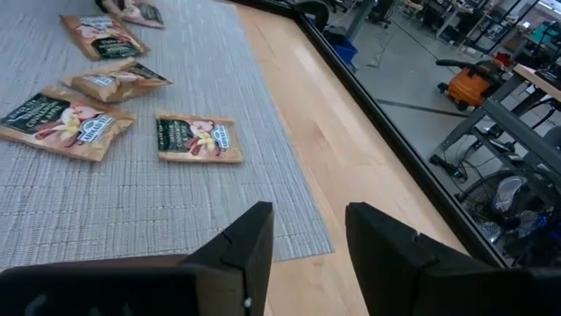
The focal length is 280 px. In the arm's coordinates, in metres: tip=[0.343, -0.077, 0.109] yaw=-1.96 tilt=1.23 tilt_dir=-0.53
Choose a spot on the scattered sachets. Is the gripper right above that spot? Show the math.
Scattered sachets: at (197, 139)
Where the gripper would land: (234, 312)
Error right in the picture ≈ -0.057 m
Error up in the picture ≈ 0.142 m
Picture right, in the arm's axes = (cos(yaw), sin(yaw)) = (cos(-1.96), sin(-1.96)) = (-0.379, -0.925)
Picture up, in the arm's axes = (-sin(yaw), cos(yaw)) = (0.925, -0.379)
Move = error right × picture right + error up × picture up = -0.057 × (-0.379, -0.925) + 0.142 × (0.925, -0.379) = (0.153, -0.001) m
New position = tip + move = (0.343, -0.077) + (0.153, -0.001) = (0.496, -0.078) m
Distance to move = √(0.153² + (-0.001)²) = 0.153 m
Lined up (within 0.02 m)? 0.153 ≥ 0.02, so no
